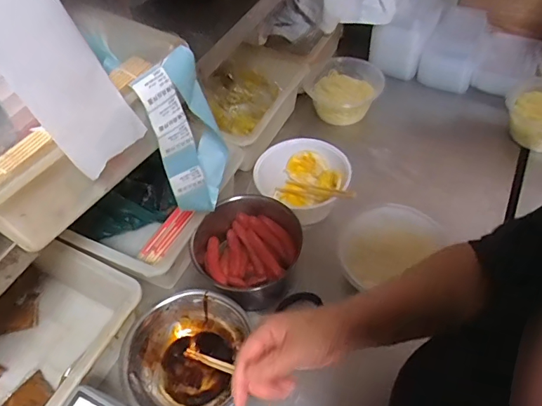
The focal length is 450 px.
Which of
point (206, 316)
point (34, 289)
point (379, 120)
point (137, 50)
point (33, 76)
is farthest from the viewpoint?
point (379, 120)

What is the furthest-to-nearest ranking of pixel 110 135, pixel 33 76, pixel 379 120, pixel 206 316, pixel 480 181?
pixel 379 120, pixel 480 181, pixel 206 316, pixel 110 135, pixel 33 76

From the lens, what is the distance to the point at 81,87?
0.380 metres

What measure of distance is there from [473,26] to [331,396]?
79.4 centimetres

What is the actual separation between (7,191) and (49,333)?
1.423ft

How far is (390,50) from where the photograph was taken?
0.985m

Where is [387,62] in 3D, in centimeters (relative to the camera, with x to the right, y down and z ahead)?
(26.1, -31.6, 100.2)

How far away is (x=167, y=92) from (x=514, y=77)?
2.670 feet

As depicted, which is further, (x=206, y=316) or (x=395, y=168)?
(x=395, y=168)

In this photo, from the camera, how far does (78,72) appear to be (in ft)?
1.240

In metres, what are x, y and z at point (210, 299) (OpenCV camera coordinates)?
(-0.090, 0.144, 0.672)

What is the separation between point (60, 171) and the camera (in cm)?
42.9

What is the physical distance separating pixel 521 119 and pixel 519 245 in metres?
0.574

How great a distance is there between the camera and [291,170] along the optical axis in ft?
2.808

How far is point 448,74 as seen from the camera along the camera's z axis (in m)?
0.989

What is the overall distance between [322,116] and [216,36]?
299 millimetres

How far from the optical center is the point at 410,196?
0.880 m

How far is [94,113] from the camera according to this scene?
0.391 metres

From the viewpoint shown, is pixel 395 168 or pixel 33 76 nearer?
pixel 33 76

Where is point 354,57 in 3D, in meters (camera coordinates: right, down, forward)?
(0.185, -0.324, 0.992)

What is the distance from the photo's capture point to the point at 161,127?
0.458m

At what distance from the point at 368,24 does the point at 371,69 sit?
97 mm

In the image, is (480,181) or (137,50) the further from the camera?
(480,181)
